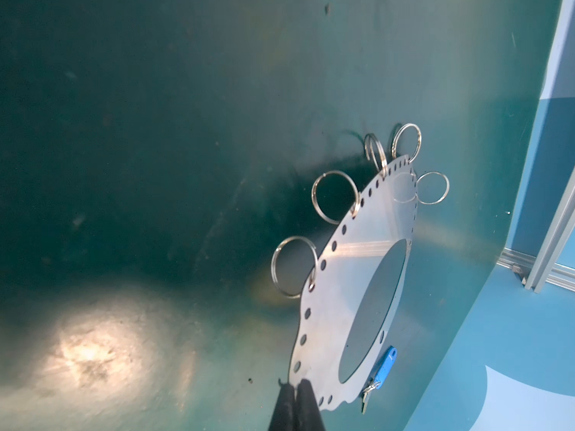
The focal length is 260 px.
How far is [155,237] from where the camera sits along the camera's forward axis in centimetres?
8.7

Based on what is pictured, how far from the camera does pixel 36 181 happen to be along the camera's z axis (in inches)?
2.62

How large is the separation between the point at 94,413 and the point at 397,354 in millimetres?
320

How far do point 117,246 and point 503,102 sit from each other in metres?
0.364

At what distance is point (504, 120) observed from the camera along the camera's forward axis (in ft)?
0.985

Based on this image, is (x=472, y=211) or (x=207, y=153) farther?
(x=472, y=211)

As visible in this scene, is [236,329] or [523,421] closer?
[236,329]

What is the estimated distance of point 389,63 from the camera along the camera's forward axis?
14.2cm

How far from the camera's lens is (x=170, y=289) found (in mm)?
95

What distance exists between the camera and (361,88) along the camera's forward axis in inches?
5.24

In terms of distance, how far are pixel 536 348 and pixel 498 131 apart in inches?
20.34

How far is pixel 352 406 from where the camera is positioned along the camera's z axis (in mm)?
258

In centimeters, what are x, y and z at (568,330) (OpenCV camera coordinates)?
(60.1, 22.7, 50.8)

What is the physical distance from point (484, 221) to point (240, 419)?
43.2 centimetres

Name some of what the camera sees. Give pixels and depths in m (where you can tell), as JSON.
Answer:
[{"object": "table", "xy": [91, 150], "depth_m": 0.072}, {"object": "keyring", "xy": [313, 261]}]

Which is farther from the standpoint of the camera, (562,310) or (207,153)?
(562,310)

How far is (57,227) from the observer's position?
7.1 cm

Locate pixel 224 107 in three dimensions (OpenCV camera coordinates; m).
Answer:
(-0.021, -0.033, 0.092)
